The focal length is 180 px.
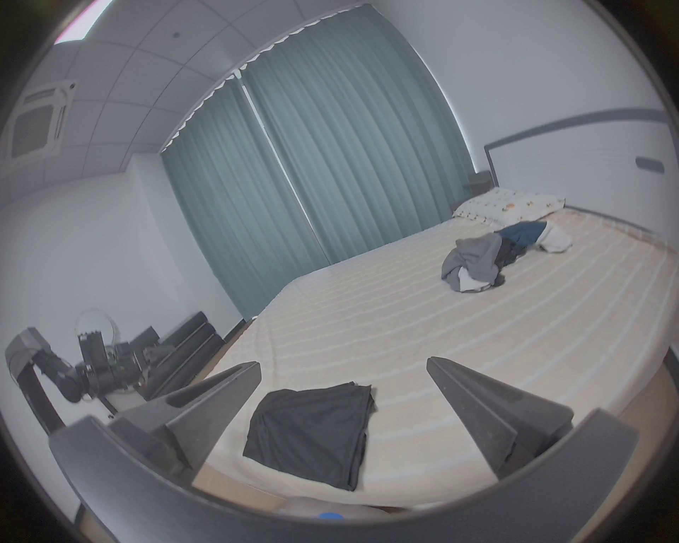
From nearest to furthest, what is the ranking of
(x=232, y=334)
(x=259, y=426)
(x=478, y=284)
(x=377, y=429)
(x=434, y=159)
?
(x=377, y=429), (x=259, y=426), (x=478, y=284), (x=434, y=159), (x=232, y=334)

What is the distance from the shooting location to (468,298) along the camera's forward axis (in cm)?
50.3

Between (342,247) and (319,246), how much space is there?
0.24m

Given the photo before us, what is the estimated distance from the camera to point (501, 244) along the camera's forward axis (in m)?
0.51

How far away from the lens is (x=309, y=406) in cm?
39.6

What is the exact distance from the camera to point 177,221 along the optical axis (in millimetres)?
1922

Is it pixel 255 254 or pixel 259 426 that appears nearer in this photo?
pixel 259 426

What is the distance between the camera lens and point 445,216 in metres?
1.63

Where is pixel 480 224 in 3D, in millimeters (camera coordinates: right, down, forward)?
(869, -289, 941)

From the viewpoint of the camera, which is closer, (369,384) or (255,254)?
(369,384)

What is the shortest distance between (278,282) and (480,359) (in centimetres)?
215.0

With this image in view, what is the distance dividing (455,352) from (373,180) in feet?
5.27

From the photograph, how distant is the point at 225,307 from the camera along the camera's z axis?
7.650 feet

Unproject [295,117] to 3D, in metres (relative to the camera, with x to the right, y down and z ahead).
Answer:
(-0.422, -1.485, 1.428)

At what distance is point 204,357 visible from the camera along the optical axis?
179.5 centimetres

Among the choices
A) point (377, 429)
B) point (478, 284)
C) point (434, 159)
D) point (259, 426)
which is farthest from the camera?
point (434, 159)

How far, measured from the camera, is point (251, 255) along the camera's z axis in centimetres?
210.2

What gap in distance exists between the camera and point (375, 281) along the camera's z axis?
3.070 feet

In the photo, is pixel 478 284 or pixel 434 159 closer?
pixel 478 284

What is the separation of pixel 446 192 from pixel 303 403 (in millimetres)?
1952

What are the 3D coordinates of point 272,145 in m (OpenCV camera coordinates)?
(-0.670, -1.271, 1.559)

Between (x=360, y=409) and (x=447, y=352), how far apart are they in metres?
0.24

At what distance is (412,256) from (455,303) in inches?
21.03
